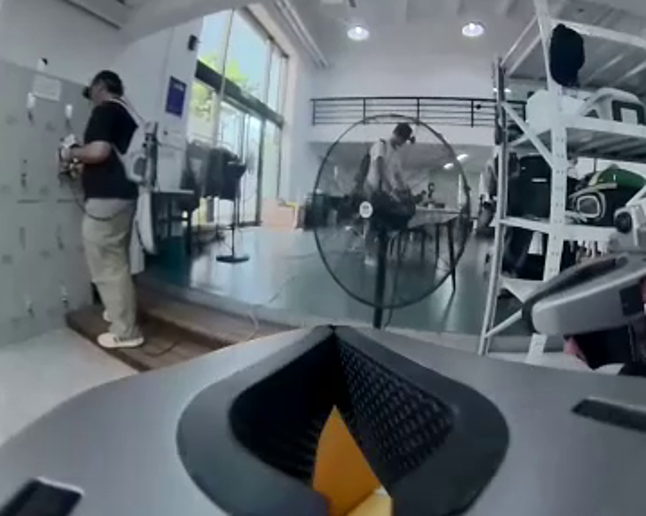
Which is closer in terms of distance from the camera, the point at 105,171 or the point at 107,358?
the point at 105,171

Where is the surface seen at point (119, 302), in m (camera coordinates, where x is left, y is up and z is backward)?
(1.280, -0.342, -1.546)

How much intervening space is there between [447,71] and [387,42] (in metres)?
1.834

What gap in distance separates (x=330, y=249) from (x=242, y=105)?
461.0 centimetres

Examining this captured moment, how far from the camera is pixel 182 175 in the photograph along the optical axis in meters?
3.295

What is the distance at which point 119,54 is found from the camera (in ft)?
6.304

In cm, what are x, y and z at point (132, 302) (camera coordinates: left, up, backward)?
(122.9, -34.3, -161.0)

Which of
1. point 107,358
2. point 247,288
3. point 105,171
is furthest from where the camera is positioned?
point 247,288

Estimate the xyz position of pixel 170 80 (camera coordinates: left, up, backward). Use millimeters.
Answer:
(1966, 2119, -2645)

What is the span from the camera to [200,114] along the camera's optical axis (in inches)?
143.73

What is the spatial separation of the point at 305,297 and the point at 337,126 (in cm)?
619.9

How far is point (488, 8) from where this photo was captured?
4266mm

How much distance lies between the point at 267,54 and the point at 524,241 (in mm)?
6223

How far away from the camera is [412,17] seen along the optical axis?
200.19 inches

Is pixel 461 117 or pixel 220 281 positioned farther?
pixel 461 117

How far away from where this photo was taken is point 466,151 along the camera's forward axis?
6.348 meters

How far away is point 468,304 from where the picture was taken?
2.053 metres

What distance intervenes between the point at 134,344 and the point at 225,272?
1189mm

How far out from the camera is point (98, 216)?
53.69 inches

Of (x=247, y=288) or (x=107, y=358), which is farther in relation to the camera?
(x=247, y=288)

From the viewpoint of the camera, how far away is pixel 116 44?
183.1cm

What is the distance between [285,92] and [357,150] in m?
6.193

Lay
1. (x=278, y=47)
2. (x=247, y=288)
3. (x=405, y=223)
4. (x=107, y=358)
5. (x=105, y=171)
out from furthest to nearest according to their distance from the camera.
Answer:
(x=278, y=47) > (x=247, y=288) > (x=107, y=358) > (x=105, y=171) > (x=405, y=223)
